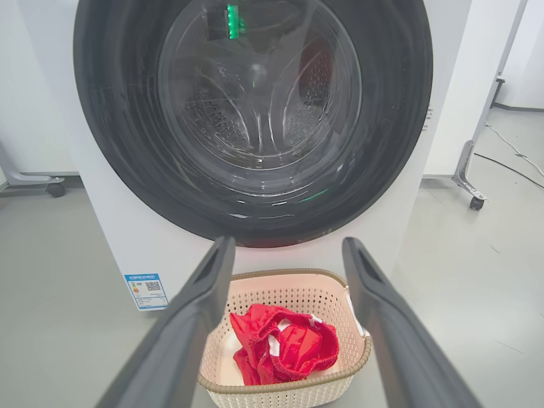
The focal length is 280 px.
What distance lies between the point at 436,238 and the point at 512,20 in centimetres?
72.8

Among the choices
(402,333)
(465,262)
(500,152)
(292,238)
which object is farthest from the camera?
(500,152)

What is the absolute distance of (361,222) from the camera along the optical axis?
52.2 cm

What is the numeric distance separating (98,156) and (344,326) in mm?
489

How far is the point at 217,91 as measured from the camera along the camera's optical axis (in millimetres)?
429

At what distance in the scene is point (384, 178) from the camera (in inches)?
16.79

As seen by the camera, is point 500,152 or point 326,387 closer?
point 326,387

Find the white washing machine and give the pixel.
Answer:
(119, 238)

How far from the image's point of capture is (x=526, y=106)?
2.474 metres

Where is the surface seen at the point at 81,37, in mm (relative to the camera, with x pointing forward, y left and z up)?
(334, 224, 196)

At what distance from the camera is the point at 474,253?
0.795 metres

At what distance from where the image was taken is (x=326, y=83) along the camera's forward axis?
16.24 inches

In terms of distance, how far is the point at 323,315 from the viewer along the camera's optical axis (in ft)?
1.854

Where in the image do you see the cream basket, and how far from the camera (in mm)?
(285,391), 362 mm

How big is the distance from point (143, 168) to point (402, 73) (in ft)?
1.255

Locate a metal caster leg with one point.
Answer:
(472, 198)

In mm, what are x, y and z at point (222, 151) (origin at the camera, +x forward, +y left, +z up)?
(481, 82, 89)

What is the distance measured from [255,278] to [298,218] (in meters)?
0.161

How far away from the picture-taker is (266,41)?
0.389 m

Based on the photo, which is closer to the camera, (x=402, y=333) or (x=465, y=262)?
(x=402, y=333)

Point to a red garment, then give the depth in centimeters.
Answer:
[282,348], 41.2 centimeters
